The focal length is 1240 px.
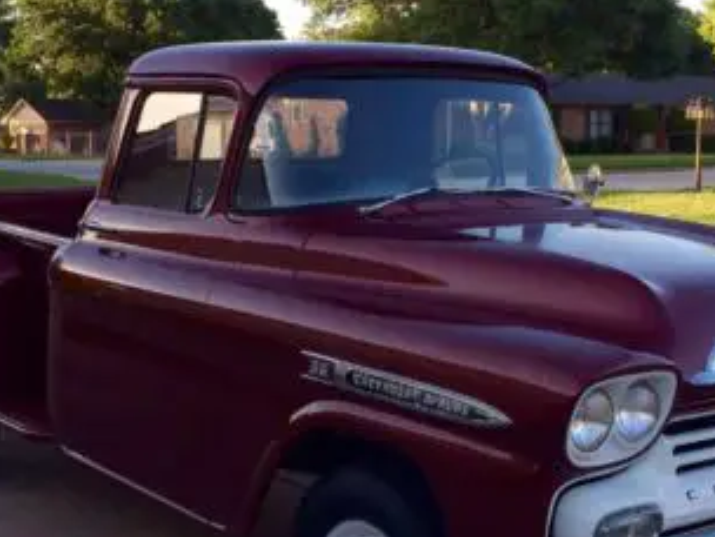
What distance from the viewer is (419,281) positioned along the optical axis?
358 centimetres

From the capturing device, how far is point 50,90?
75328 millimetres

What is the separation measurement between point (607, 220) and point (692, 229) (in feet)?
0.97

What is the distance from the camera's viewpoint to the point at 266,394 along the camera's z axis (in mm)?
3713

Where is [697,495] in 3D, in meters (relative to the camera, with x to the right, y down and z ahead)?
(0.87, 0.58, 3.20)

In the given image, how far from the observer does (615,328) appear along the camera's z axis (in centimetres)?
328

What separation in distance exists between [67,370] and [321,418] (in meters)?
1.59

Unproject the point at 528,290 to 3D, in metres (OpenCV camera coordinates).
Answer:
(0.47, 0.06, 3.45)

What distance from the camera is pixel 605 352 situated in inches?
120

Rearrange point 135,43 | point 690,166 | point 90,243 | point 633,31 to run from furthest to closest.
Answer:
point 135,43 > point 633,31 > point 690,166 > point 90,243

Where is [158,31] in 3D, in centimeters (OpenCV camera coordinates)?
(-1114, -1325, 6945)

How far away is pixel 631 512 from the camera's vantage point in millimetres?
3035

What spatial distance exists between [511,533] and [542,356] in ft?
1.43

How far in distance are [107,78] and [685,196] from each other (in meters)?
53.4

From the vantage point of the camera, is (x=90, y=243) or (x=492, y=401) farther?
(x=90, y=243)

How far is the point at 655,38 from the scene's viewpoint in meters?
53.9

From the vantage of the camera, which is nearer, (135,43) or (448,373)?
(448,373)

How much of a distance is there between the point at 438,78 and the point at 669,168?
37625 mm

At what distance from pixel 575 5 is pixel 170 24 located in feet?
89.3

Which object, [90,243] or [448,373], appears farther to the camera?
[90,243]

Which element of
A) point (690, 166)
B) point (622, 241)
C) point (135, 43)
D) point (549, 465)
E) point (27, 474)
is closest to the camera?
point (549, 465)

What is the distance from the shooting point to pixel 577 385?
292 cm

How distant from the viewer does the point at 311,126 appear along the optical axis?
13.7 feet
